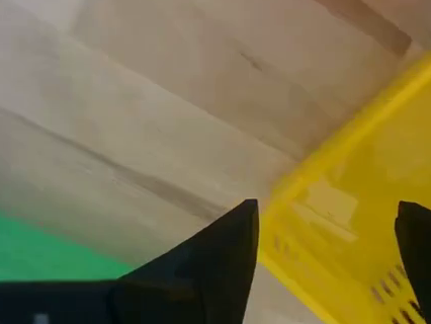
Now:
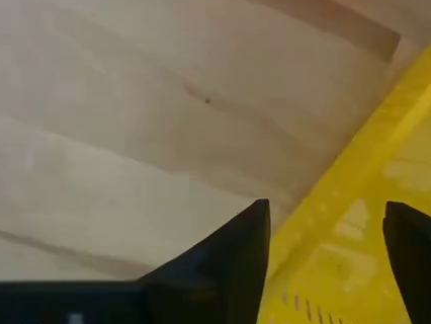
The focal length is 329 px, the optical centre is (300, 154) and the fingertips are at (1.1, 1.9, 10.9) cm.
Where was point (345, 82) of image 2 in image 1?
[363, 68]
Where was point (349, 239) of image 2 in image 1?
[333, 196]
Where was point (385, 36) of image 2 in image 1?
[402, 39]
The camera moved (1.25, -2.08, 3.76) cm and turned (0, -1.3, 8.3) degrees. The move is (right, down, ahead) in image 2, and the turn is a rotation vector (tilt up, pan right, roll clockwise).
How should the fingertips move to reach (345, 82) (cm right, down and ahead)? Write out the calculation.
Match in image 1: (363, 68)
Lens distortion: small
Corrected for the turn = (363, 68) rotated by (0, 1.3, -8.3) degrees = (358, 59)
Shift in y = 59 - 82 = -23 px
Pixels from centre = 59 - 154 = -95 px
Depth = (focal length * move down - pixels from centre * move ahead) / shift = (329 * (-2.08) - (-95) * 3.76) / (-23) = (-684.32 - (-357.2)) / (-23) = -327.12 / (-23) = 14.2 cm
Right of the camera = (x - centre x) * depth / focal length = (345 - 300) * 14.2 / 329 = 1.9 cm
Down from the camera = (y - centre y) * depth / focal length = (82 - 154) * 14.2 / 329 = -3.1 cm
Offset = (right, down, depth) - fingertips = (1.9, -3.1, 14.2) - (1.1, 1.9, 10.9) = (0.8, -5.0, 3.3) cm
Would closing now pinch that exact spot? no
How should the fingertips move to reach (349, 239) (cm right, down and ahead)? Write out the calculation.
Match in image 1: (333, 196)
Lens distortion: small
Corrected for the turn = (333, 196) rotated by (0, 1.3, -8.3) degrees = (346, 190)
Shift in y = 190 - 239 = -49 px
Pixels from centre = 190 - 154 = 36 px
Depth = (focal length * move down - pixels from centre * move ahead) / shift = (329 * (-2.08) - 36 * 3.76) / (-49) = (-684.32 - 135.36) / (-49) = -819.68 / (-49) = 16.7 cm
Right of the camera = (x - centre x) * depth / focal length = (349 - 300) * 16.7 / 329 = 2.5 cm
Down from the camera = (y - centre y) * depth / focal length = (239 - 154) * 16.7 / 329 = 4.3 cm
Offset = (right, down, depth) - fingertips = (2.5, 4.3, 16.7) - (1.1, 1.9, 10.9) = (1.4, 2.4, 5.8) cm
Would closing now pinch that exact spot? no
